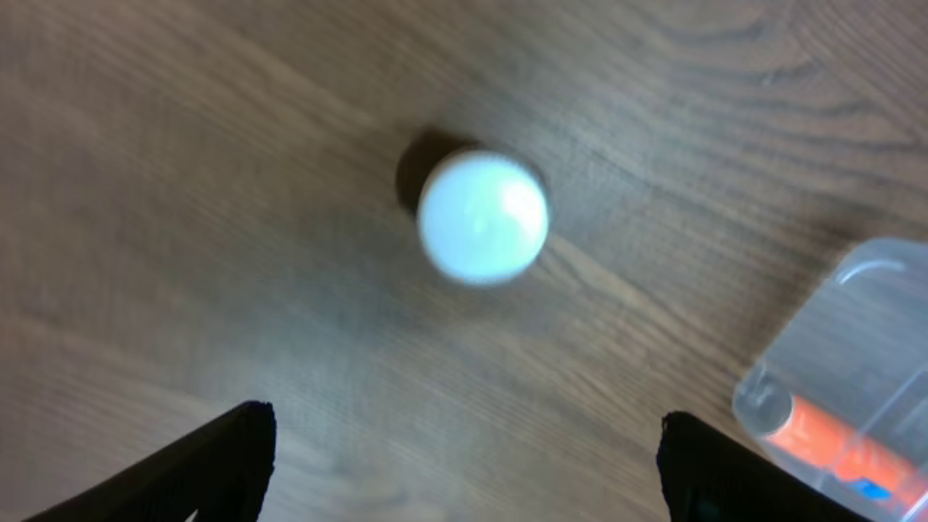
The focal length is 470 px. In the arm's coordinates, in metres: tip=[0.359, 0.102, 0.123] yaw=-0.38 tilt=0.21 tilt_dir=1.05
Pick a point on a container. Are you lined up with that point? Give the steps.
Container: at (833, 390)
Going straight down, the gripper lands at: (454, 267)
Offset right in the image: about 0.197 m
Offset up in the image: about -0.065 m
Image right, in the arm's axes = (cos(yaw), sin(yaw)) = (cos(-0.38), sin(-0.38)) = (0.929, -0.371)
Image up, in the arm's axes = (-sin(yaw), cos(yaw)) = (0.371, 0.929)
Move = offset right * image right + offset up * image up = 0.197 * (0.929, -0.371) + (-0.065) * (0.371, 0.929) = (0.159, -0.133) m
Goal = tip + move = (0.359, 0.102) + (0.159, -0.133) = (0.518, -0.031) m
Length of the move = sqrt(0.159^2 + (-0.133)^2) = 0.207 m
Lined up (within 0.02 m)? 0.207 >= 0.02, so no
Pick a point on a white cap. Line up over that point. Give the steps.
White cap: at (482, 202)
Going straight down, the gripper lands at: (454, 267)
Offset right in the image: about 0.004 m
Offset up in the image: about 0.045 m
Image right, in the arm's axes = (cos(yaw), sin(yaw)) = (cos(-0.38), sin(-0.38)) = (0.929, -0.371)
Image up, in the arm's axes = (-sin(yaw), cos(yaw)) = (0.371, 0.929)
Move = offset right * image right + offset up * image up = 0.004 * (0.929, -0.371) + 0.045 * (0.371, 0.929) = (0.020, 0.040) m
Goal = tip + move = (0.359, 0.102) + (0.020, 0.040) = (0.379, 0.142) m
Length of the move = sqrt(0.020^2 + 0.040^2) = 0.045 m
Lined up already (within 0.02 m)? 0.045 >= 0.02, so no
